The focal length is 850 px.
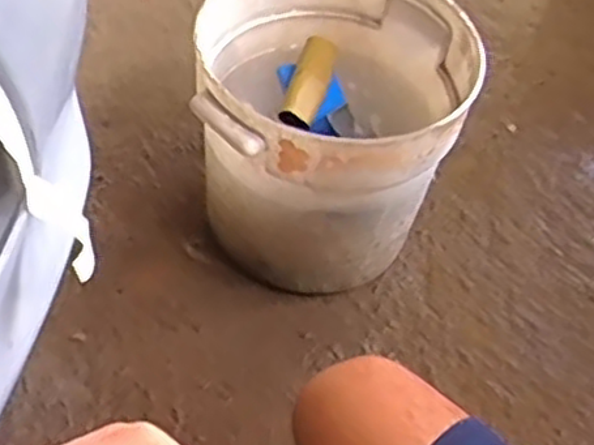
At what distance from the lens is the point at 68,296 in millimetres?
1007

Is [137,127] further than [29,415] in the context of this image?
Yes

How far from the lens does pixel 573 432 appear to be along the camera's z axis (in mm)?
974

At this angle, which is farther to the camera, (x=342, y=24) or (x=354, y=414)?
(x=342, y=24)

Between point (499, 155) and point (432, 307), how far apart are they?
284 mm

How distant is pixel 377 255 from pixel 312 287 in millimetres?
88

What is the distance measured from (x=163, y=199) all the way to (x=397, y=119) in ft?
1.065

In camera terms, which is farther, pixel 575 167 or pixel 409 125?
pixel 575 167

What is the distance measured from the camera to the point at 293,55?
1.034 m

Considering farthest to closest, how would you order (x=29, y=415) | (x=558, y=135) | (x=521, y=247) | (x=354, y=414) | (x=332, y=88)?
(x=558, y=135) > (x=521, y=247) > (x=332, y=88) > (x=29, y=415) > (x=354, y=414)

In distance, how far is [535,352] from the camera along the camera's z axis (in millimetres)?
1037

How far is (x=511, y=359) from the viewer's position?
1.028 m

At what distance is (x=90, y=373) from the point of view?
3.112 feet

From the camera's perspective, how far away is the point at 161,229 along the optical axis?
3.578 ft

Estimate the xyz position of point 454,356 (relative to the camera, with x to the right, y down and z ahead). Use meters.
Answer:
(0.185, 0.158, 1.022)

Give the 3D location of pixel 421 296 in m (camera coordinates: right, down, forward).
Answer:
(0.153, 0.092, 1.070)

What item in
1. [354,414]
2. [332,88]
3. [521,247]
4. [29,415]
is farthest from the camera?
[521,247]

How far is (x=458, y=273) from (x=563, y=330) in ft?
0.461

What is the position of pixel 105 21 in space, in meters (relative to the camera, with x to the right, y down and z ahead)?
(-0.303, -0.317, 1.306)

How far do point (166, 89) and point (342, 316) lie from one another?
0.445m

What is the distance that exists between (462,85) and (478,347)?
1.028 feet

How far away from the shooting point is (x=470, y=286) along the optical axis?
1083 millimetres

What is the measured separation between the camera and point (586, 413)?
0.994 metres
